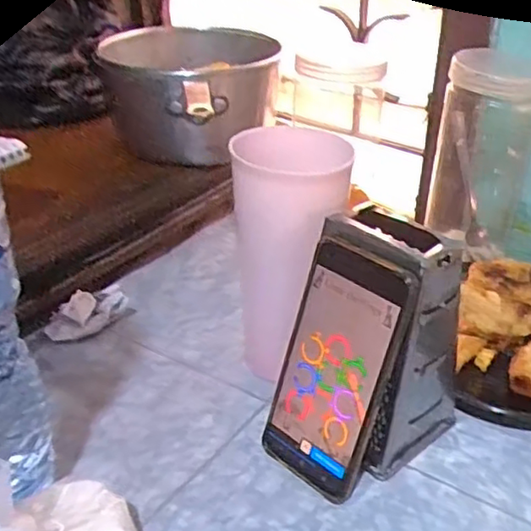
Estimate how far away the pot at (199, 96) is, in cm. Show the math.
Opposite edges: (94, 59), (279, 59)
Actual span across the line of sight ≈ 19.8 cm
Span in the image = 279 − 94 = 185 px
Focal length ≈ 650 px
Depth = focal length × actual span ÷ span in the image = 650 × 19.8 ÷ 185 = 69.6 cm
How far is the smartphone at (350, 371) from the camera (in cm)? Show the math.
Opposite edges: (374, 254), (302, 480)
Actual span across the line of sight ≈ 16.0 cm
Span in the image = √((374 − 302)² + (480 − 254)²) = 237 px
Depth = focal length × actual span ÷ span in the image = 650 × 16.0 ÷ 237 = 43.9 cm
